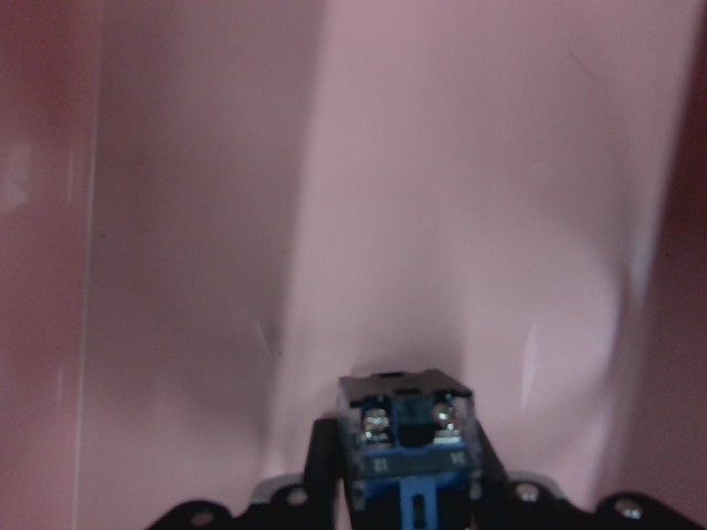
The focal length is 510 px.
which is deeper the point at 6,70 or the point at 176,367
Answer:
It's the point at 176,367.
Please compute the straight-line distance between the point at 96,308 and the point at 380,18. Measure in inches.
Answer:
Straight line: 4.4 inches.
Tell me the distance from the viewpoint to the point at 96,308. Measure in inches.
Answer:
Depth: 5.8 inches.
How far is the point at 297,313 from where the picture was taken? Measure in inches.
Answer:
Its depth is about 5.8 inches.
Find the distance between the point at 438,134 and the camera. Measure in inches.
Answer:
5.5 inches from the camera.
How far is the point at 6,70 to the point at 472,208? Measure in inches.
Answer:
Around 4.6 inches.
What is the depth value of the point at 380,18? Measure in inches.
Answer:
I'd say 5.3 inches.
